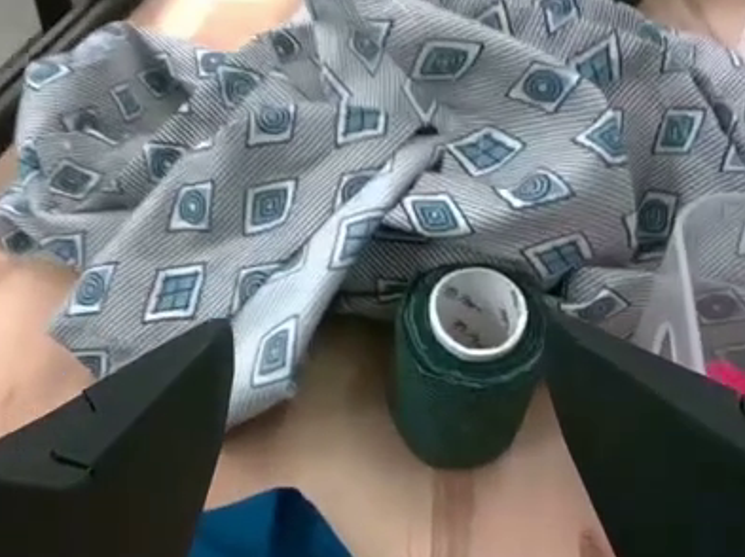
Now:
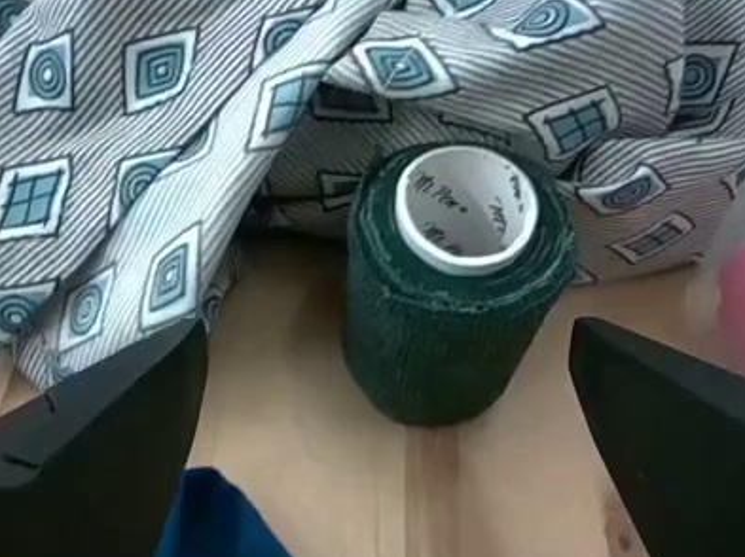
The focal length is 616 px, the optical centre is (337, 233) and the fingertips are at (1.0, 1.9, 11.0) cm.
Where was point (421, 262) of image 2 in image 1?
[445, 350]
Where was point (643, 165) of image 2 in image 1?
[606, 289]
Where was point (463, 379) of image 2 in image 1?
[474, 435]
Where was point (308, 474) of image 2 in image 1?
[362, 498]
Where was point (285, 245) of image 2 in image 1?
[351, 333]
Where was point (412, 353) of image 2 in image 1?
[437, 414]
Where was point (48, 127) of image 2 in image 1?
[190, 242]
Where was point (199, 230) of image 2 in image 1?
[296, 321]
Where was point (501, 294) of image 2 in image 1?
[498, 375]
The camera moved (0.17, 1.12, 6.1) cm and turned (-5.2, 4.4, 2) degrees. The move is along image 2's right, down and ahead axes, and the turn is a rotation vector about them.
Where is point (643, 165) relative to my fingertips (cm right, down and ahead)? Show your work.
Match in image 1: (606, 289)
Lens distortion: small
Without the rotation = (606, 289) rotated by (5.2, -4.4, -2) degrees = (551, 224)
Shift in x = 551 − 643 = -92 px
Pixels from centre = 551 − 337 = 214 px
Depth = (focal length × move right − pixels from centre × move ahead) / shift = (616 × 0.17 − 214 × 6.1) / (-92) = (104.72 − 1305.4) / (-92) = -1200.68 / (-92) = 13.1 cm
Right of the camera = (x − centre x) × depth / focal length = (643 − 337) × 13.1 / 616 = 6.5 cm
Down from the camera = (y − centre y) × depth / focal length = (165 − 233) × 13.1 / 616 = -1.4 cm
Offset = (right, down, depth) − fingertips = (6.5, -1.4, 13.1) − (1.0, 1.9, 11.0) = (5.5, -3.3, 2.1) cm
If I closed now, would that point be between the fingertips? no
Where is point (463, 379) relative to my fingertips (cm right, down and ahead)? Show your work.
Match in image 1: (474, 435)
Lens distortion: small
Without the rotation = (474, 435) rotated by (5.2, -4.4, -2) degrees = (428, 368)
Shift in x = 428 − 463 = -35 px
Pixels from centre = 428 − 337 = 91 px
Depth = (focal length × move right − pixels from centre × move ahead) / shift = (616 × 0.17 − 91 × 6.1) / (-35) = (104.72 − 555.1) / (-35) = -450.38 / (-35) = 12.9 cm
Right of the camera = (x − centre x) × depth / focal length = (463 − 337) × 12.9 / 616 = 2.6 cm
Down from the camera = (y − centre y) × depth / focal length = (379 − 233) × 12.9 / 616 = 3.1 cm
Offset = (right, down, depth) − fingertips = (2.6, 3.1, 12.9) − (1.0, 1.9, 11.0) = (1.6, 1.2, 1.9) cm
If I closed now, would that point be between the fingertips? maybe
